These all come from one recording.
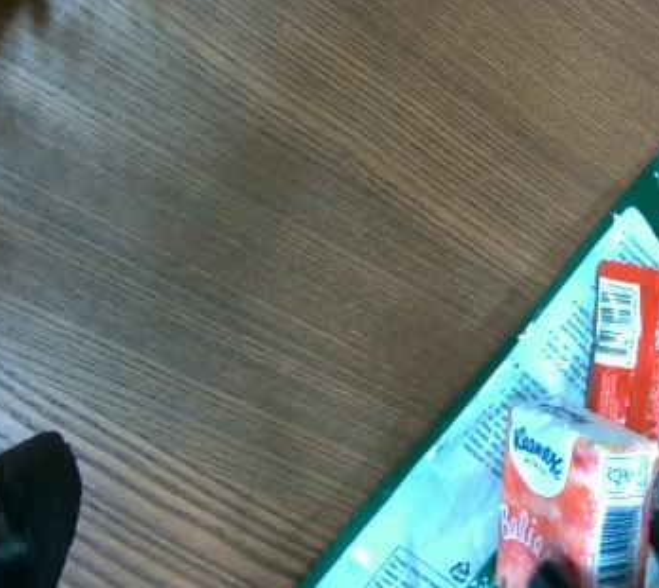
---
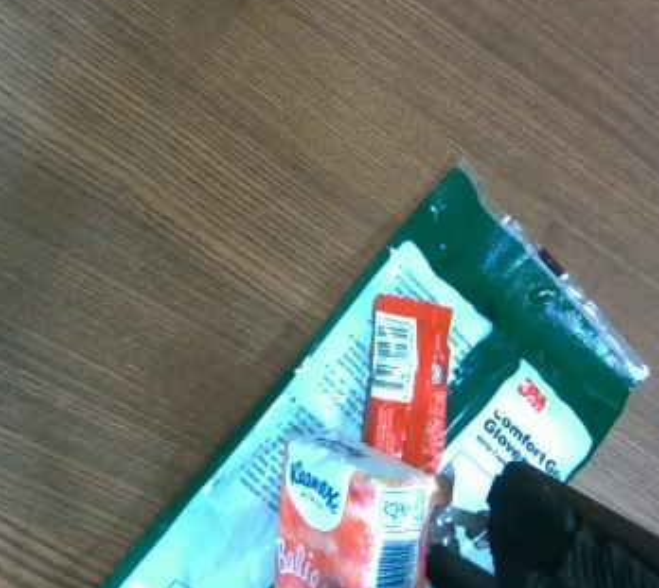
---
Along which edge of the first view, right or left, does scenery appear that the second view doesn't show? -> left
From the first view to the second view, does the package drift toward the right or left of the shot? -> left
